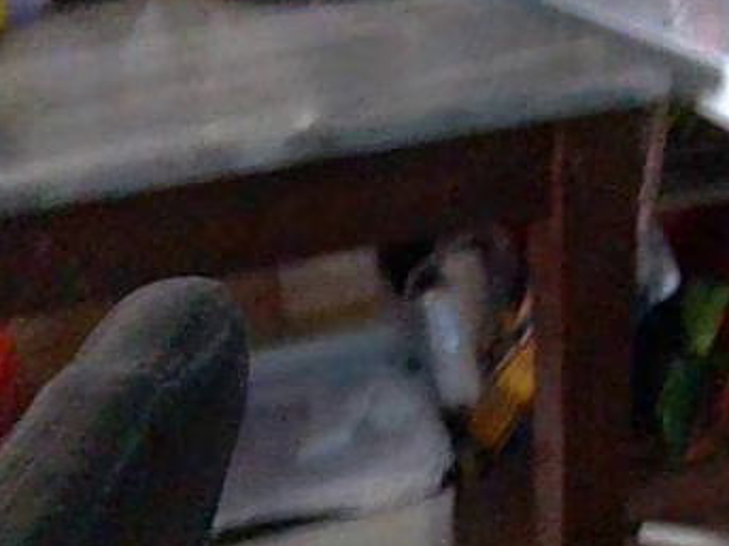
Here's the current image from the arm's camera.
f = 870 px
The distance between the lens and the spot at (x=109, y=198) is 48.3 centimeters.
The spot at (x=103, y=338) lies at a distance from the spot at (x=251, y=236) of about 43.3 centimeters.
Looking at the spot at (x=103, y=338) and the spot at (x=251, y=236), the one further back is the spot at (x=251, y=236).
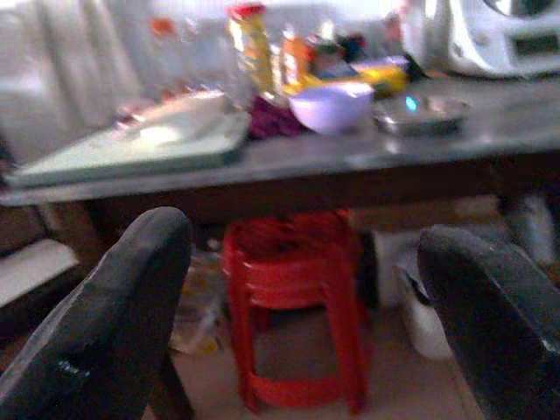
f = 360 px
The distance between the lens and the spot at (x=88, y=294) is 6.3 centimeters.
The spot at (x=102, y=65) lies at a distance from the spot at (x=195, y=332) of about 86.0 centimeters.
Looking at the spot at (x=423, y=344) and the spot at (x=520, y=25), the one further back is the spot at (x=423, y=344).
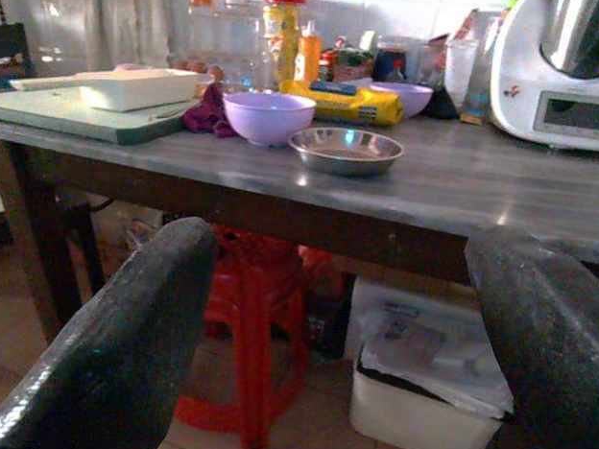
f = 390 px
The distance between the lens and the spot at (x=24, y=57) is 114.2 centimeters.
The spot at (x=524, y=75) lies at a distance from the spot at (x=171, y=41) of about 94.0 centimeters.
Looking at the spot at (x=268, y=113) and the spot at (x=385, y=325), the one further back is the spot at (x=385, y=325).
